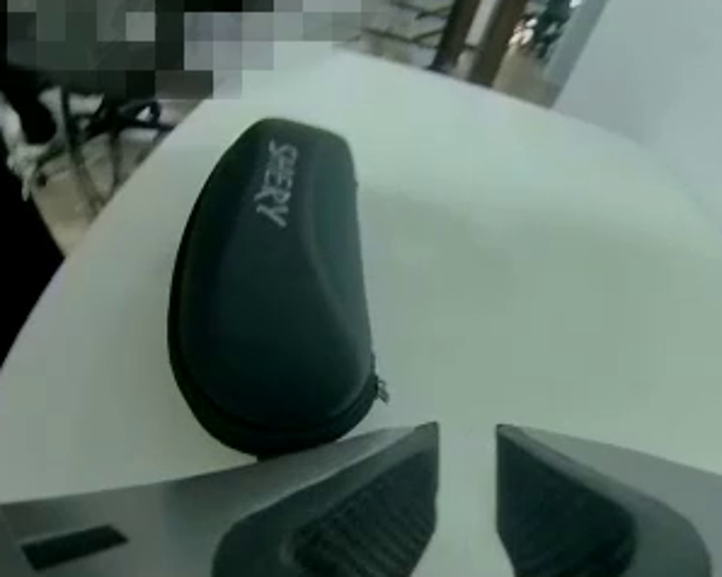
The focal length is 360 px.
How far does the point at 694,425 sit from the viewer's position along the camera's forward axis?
6.11 inches

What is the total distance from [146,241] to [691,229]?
502mm

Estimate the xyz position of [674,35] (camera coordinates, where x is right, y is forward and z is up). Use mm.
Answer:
(515, 385, 443)

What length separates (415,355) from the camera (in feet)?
0.59

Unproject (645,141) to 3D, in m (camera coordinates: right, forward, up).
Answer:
(0.482, 0.472, 0.255)

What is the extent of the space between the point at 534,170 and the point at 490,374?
24.3 centimetres

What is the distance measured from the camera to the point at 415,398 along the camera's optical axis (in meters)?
0.17

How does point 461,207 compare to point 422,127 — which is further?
point 422,127

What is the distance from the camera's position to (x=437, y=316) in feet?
0.65

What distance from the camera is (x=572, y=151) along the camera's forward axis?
375mm

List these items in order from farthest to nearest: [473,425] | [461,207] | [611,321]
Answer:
[461,207], [611,321], [473,425]

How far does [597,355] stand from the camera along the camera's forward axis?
0.19m

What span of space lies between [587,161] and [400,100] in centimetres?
23.8

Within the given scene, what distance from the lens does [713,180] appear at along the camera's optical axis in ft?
1.09

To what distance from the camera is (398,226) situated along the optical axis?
24.0 cm

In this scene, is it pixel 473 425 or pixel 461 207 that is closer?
pixel 473 425

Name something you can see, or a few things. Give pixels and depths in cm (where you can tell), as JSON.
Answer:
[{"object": "white table", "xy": [645, 280], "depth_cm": 23.7}, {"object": "glasses case", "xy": [274, 289]}, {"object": "small nub", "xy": [381, 393]}]

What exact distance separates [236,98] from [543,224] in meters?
0.30
